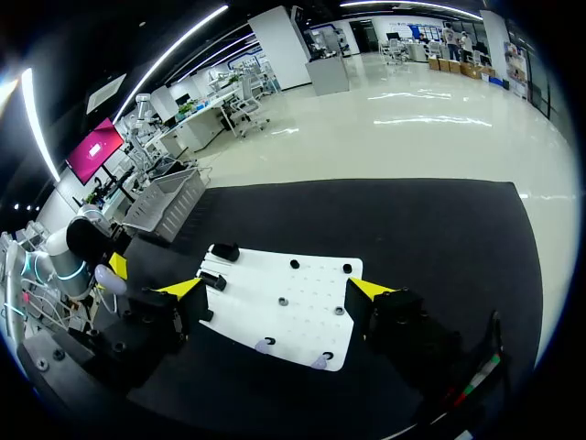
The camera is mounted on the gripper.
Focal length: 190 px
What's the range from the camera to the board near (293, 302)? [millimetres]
251 millimetres
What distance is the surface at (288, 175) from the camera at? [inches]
71.0 inches
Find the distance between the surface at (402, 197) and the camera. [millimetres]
296 millimetres
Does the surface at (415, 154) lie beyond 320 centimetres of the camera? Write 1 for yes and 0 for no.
0
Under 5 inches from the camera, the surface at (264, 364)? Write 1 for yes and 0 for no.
0
